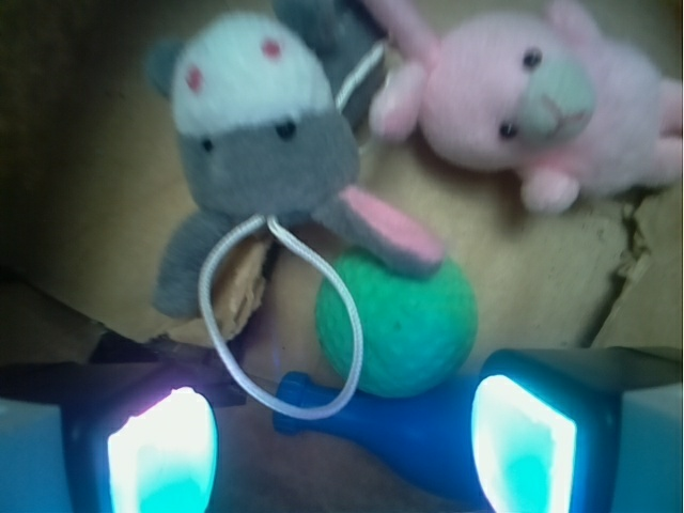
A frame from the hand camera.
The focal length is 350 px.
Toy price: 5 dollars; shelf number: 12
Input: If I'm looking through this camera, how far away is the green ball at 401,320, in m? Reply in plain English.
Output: It's about 0.072 meters away.
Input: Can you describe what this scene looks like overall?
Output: Several toys lie on a worn brown surface that looks like cardboard, including two plush animals, a textured ball and a blue plastic object shaped like a bottle or pin. Two brightly glowing gripper fingers show at the bottom corners. The picture is dim and a little blurry.
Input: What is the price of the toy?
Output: The toy's price is 5 dollars.
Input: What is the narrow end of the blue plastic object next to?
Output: It is next to the bottom of the white cord loop attached to the grey and white plush toy.
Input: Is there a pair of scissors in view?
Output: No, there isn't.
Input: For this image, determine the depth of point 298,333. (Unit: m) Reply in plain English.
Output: About 0.107 meters from the camera.
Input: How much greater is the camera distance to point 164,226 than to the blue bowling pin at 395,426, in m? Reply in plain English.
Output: Point 164,226 sits 0.027 meters further back.
